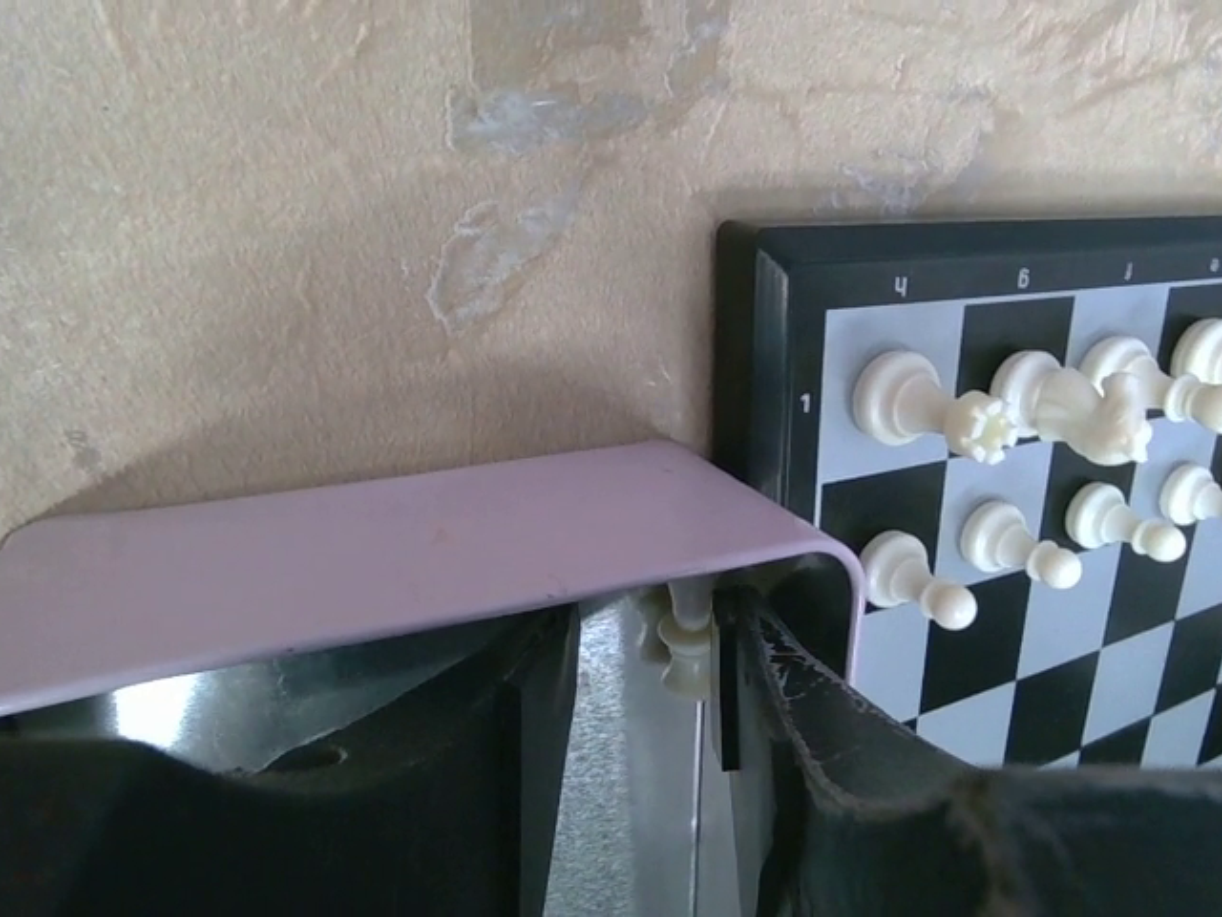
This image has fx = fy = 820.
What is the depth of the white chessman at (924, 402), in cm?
14.3
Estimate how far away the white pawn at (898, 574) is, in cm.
15.6
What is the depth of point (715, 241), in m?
0.15
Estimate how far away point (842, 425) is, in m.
0.15
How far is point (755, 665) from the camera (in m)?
0.10
